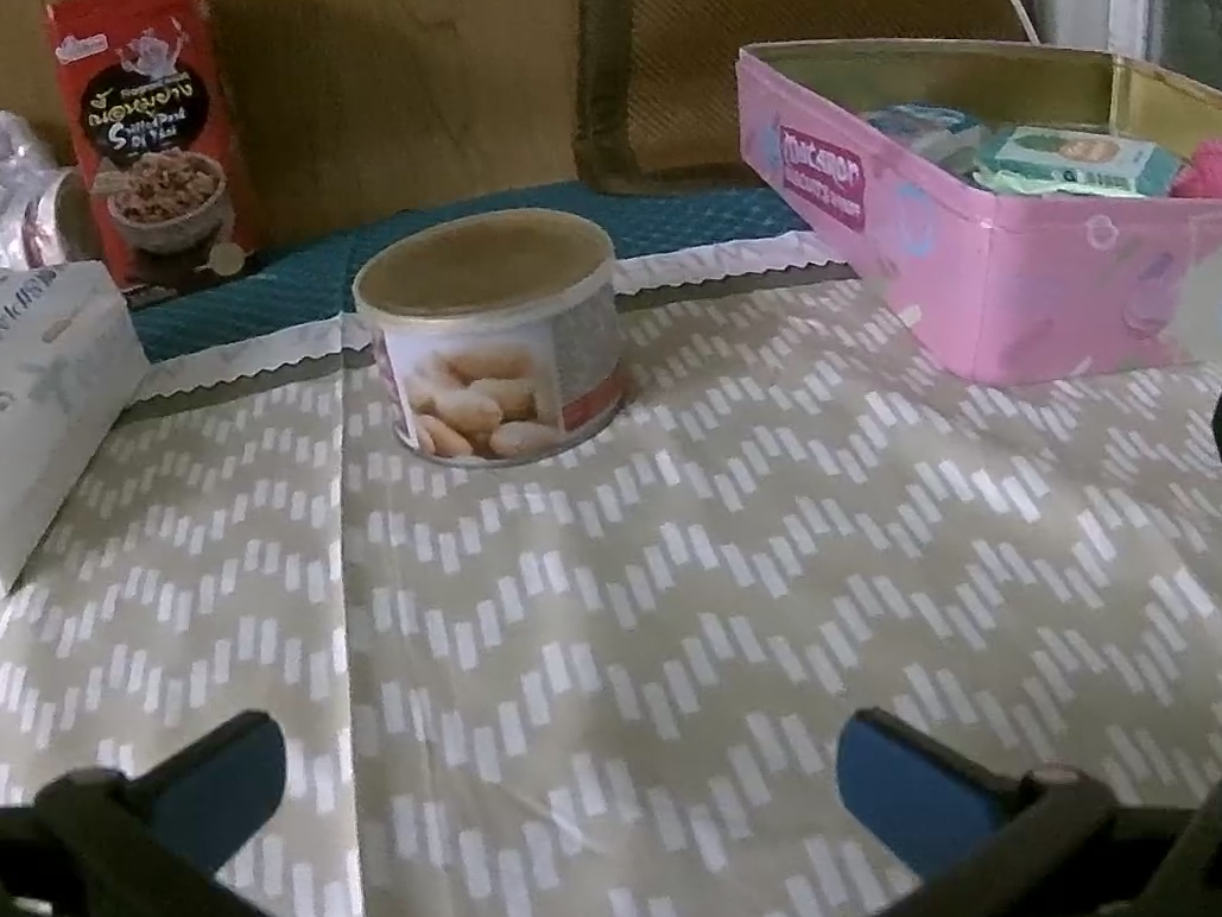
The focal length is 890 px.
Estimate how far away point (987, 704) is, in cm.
17.6
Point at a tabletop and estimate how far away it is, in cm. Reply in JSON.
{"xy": [671, 600], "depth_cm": 21.0}
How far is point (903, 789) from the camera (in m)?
0.113
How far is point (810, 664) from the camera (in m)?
0.191
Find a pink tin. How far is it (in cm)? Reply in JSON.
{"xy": [1134, 279], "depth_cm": 24.4}
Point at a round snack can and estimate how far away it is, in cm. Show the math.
Position in the image: (499, 345)
Opposite edges: (376, 349), (621, 324)
Span in the image = sqrt((621 - 376)^2 + (349 - 324)^2) = 246 px
Real span ≈ 7.2 cm
Depth = focal length * real span / span in the image = 890 * 7.2 / 246 = 26.0 cm
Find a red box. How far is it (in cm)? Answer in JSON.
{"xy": [154, 125], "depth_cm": 37.5}
